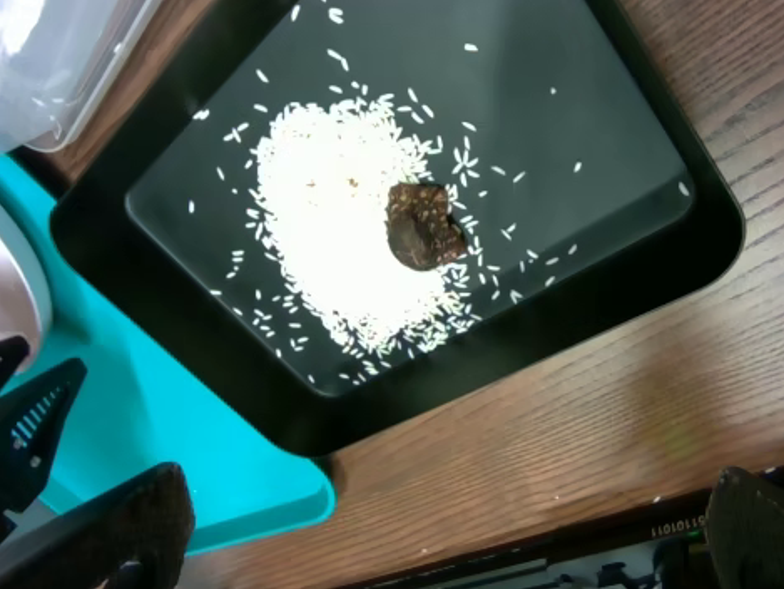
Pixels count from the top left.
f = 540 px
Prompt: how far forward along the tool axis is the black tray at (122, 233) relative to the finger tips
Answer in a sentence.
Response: In the gripper's forward direction, the gap from the tips to the black tray at (122, 233) measures 20.8 centimeters.

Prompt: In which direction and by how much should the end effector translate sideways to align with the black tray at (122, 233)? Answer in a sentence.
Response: The left/right displacement of the black tray at (122, 233) relative to the tool tip is 17.8 centimeters to the left.

